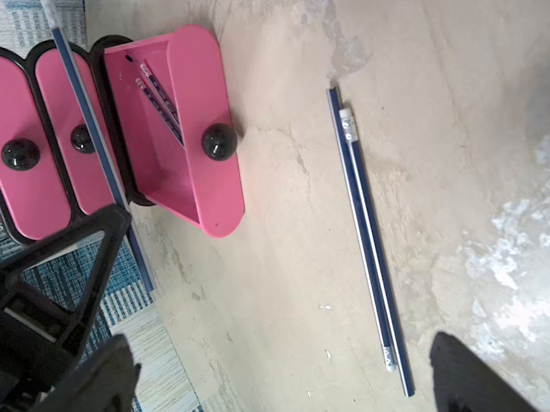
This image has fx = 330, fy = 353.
How far apart are the fingertips and the shiny black ball knob near (220, 140)? -> Roughly 20.4 centimeters.
